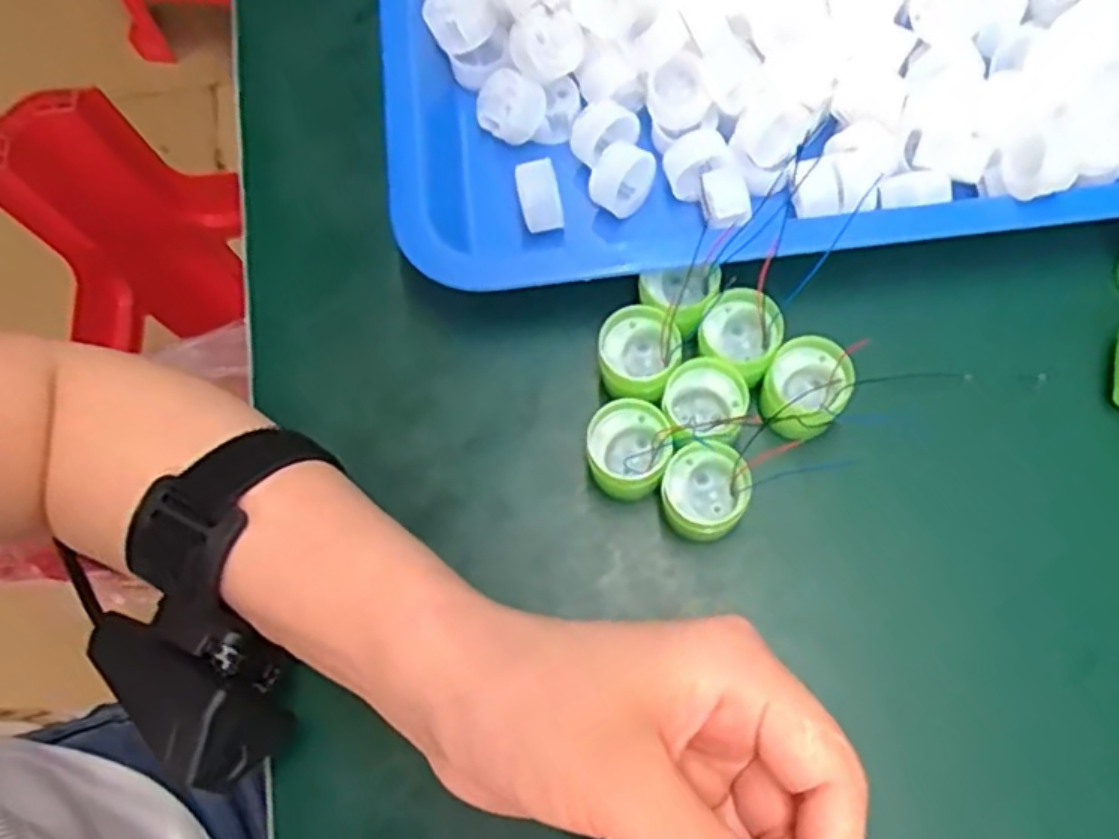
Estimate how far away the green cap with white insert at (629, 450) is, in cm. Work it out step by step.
Endpoints: (629, 398), (629, 502)
Physical size ≈ 3.7 cm
Size in pixels = 502 − 398 = 104 px
Focal length ≈ 850 px
Distance from the camera = focal length × physical size / size in pixels = 850 × 3.7 / 104 = 30.2 cm
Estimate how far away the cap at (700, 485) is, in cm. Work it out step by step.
Endpoints: (706, 440), (706, 542)
Physical size ≈ 3.5 cm
Size in pixels = 542 − 440 = 102 px
Distance from the camera = focal length × physical size / size in pixels = 850 × 3.5 / 102 = 29.2 cm
